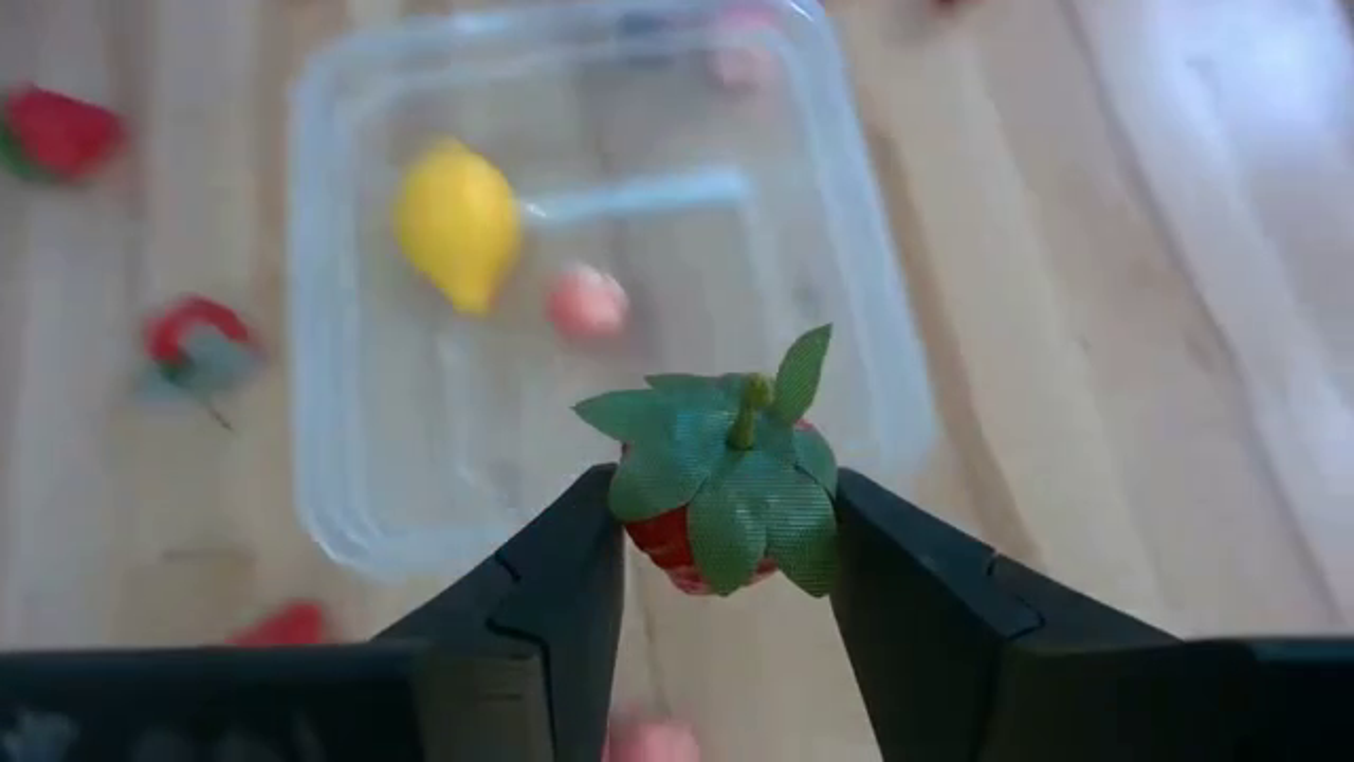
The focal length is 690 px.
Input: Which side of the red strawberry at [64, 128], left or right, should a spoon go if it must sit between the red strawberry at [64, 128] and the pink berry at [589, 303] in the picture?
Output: right
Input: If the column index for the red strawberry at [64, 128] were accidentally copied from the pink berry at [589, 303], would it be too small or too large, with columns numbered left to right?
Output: too large
